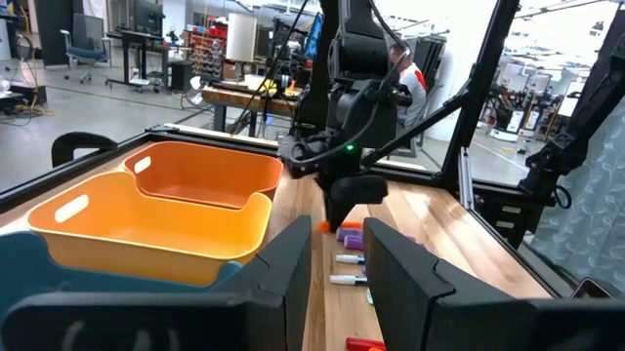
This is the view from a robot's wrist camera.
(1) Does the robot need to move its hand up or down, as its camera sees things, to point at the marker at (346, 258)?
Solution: down
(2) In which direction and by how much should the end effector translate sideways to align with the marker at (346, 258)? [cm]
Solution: right 3 cm
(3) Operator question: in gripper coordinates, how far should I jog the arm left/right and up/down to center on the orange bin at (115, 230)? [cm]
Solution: left 27 cm, down 14 cm
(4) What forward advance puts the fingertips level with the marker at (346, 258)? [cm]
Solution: around 29 cm
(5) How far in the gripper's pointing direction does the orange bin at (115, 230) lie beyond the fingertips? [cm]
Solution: around 25 cm
